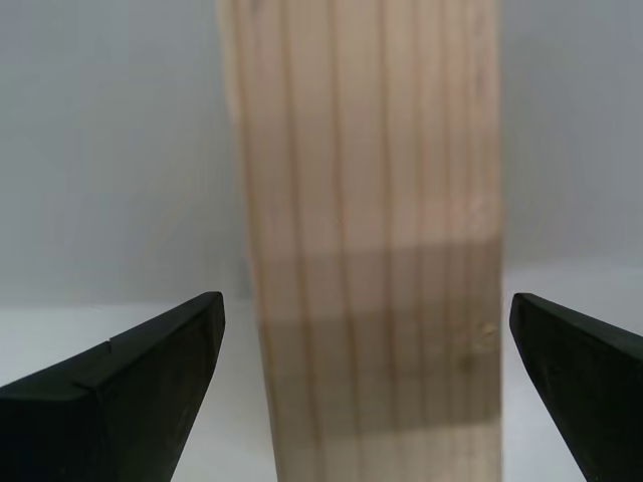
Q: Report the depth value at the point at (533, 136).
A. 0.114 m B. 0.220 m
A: A
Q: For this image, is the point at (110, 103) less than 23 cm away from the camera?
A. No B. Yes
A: B
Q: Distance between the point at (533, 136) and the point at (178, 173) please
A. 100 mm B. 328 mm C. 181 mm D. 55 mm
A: A
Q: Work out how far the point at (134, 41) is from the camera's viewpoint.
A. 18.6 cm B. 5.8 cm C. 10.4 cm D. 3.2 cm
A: C
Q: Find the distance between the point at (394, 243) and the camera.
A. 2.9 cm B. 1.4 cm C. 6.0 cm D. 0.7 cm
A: C
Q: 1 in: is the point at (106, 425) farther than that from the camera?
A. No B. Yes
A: B
